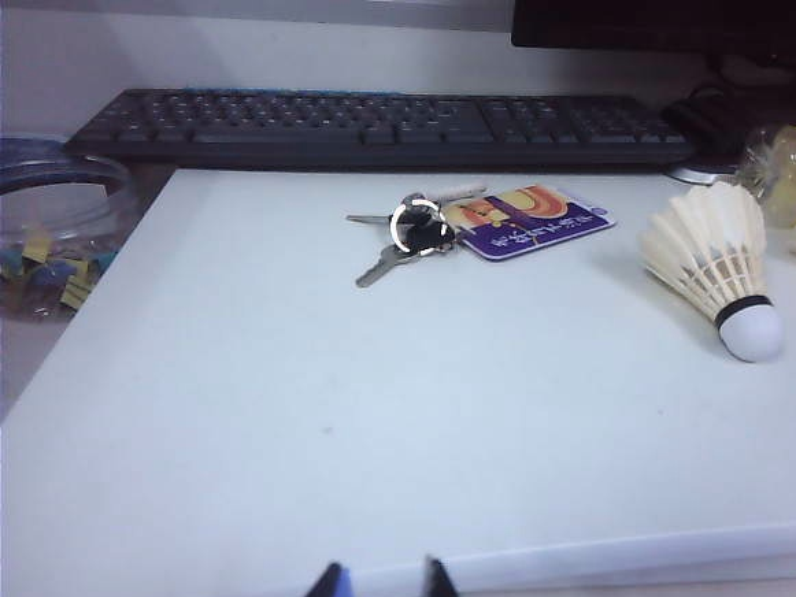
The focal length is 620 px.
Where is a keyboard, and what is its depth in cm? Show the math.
Location: (208, 129)
Edges: (84, 127), (681, 136)
Size in pixels = √((681 − 84)² + (136 − 127)²) = 597 px
Physical size ≈ 43.0 cm
Depth = focal length × physical size / size in pixels = 620 × 43.0 / 597 = 44.7 cm
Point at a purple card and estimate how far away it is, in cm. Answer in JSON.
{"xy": [515, 222], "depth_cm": 38.7}
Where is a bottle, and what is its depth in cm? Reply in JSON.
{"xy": [789, 163], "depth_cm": 40.3}
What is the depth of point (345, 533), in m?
0.206
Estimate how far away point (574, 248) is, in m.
0.378
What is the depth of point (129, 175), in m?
0.415
